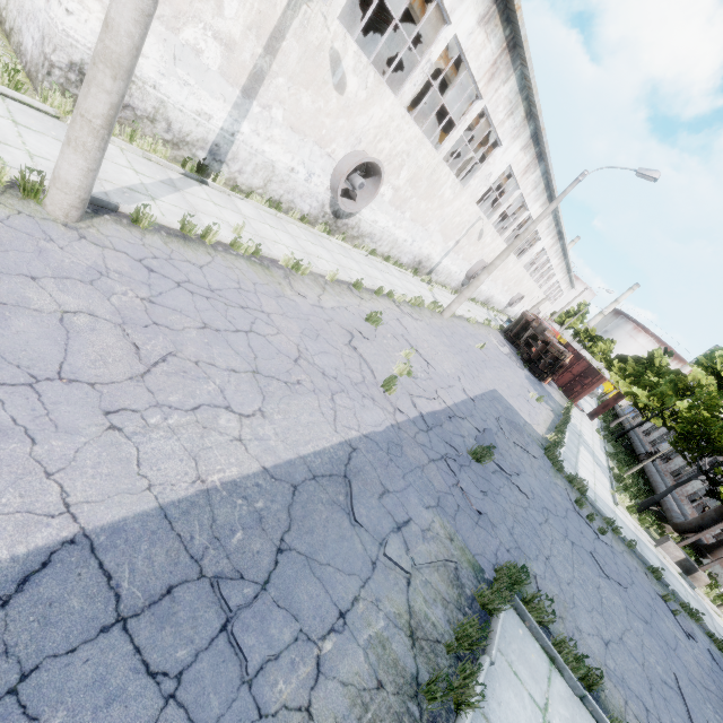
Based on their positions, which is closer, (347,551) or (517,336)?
(347,551)

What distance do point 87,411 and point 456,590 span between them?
5308 mm

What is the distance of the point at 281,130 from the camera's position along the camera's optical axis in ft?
36.5

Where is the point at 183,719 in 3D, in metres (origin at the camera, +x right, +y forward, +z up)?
(-1.26, 2.56, -2.54)

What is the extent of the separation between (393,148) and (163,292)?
12198 mm

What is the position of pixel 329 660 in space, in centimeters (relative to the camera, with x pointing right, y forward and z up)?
(-31, 347, -287)

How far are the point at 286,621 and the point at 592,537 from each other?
10680mm

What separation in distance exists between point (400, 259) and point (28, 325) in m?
19.2

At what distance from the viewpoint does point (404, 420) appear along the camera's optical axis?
26.4 ft

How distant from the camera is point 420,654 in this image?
13.6 ft

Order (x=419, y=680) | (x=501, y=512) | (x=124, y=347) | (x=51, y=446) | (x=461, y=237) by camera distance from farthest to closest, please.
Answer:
1. (x=461, y=237)
2. (x=501, y=512)
3. (x=124, y=347)
4. (x=419, y=680)
5. (x=51, y=446)

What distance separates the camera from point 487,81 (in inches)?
577

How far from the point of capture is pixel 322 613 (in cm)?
375

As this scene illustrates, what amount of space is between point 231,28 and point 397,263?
13040 mm

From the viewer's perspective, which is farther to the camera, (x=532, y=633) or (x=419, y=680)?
(x=532, y=633)

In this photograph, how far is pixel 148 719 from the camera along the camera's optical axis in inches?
96.7

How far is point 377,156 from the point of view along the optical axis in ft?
46.6

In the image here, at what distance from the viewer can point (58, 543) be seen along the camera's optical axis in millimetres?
2789

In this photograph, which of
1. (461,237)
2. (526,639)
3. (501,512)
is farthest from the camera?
(461,237)

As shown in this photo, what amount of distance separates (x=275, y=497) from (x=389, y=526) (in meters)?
1.90

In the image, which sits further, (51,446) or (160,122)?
(160,122)

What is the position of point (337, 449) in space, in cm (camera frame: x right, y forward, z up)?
(-39, 580, -140)

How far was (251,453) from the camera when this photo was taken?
4617 millimetres
